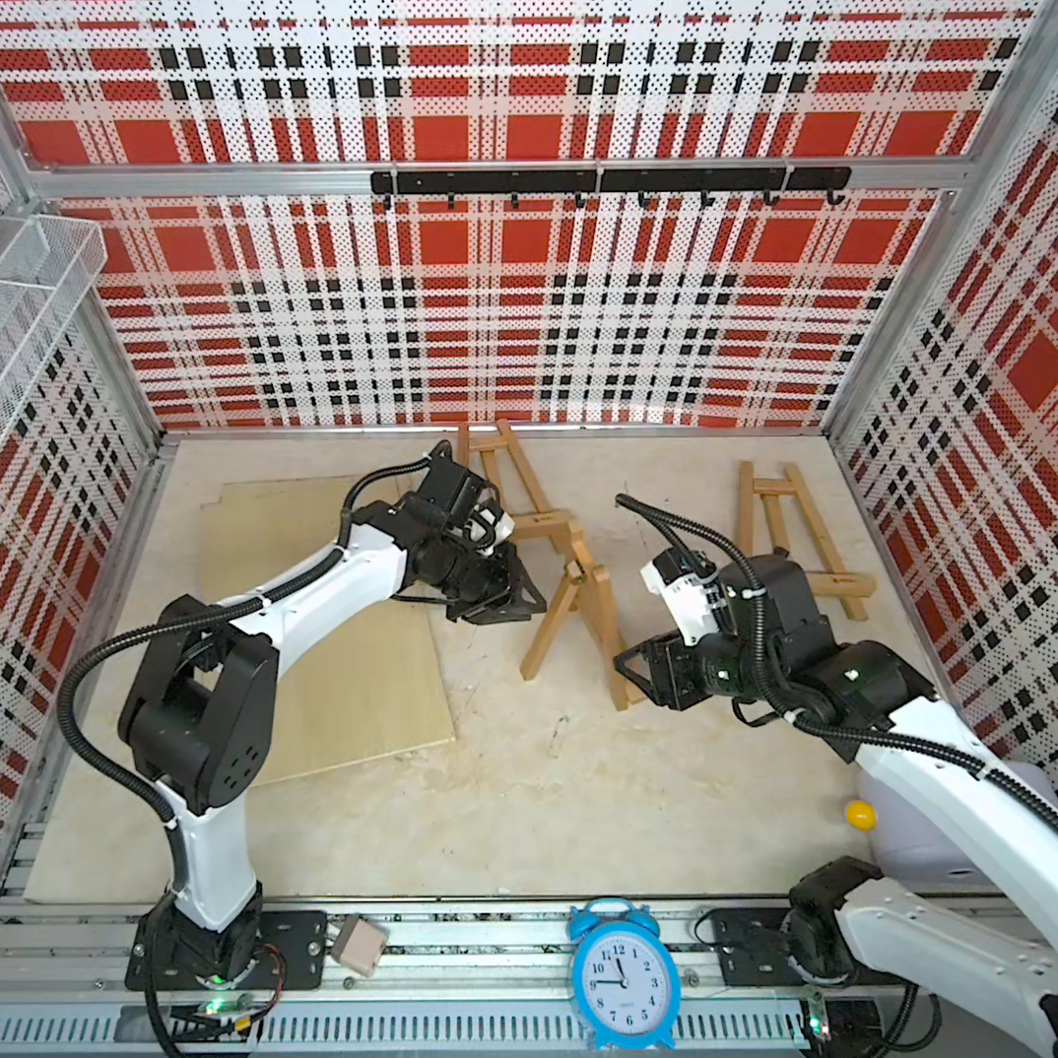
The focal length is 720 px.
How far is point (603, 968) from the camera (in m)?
0.72
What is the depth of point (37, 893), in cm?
79.7
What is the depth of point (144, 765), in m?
0.52
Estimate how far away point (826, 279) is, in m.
1.06
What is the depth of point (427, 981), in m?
0.74
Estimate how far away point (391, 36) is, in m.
0.80
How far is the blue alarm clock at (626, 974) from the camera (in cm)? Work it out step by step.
True span: about 10.1 cm
Endpoints: (575, 980), (678, 969)
Span in pixels = sqrt((678 - 575)^2 + (980 - 969)^2) = 104 px
Depth = focal length * true span / span in pixels = 720 * 10.1 / 104 = 69.9 cm
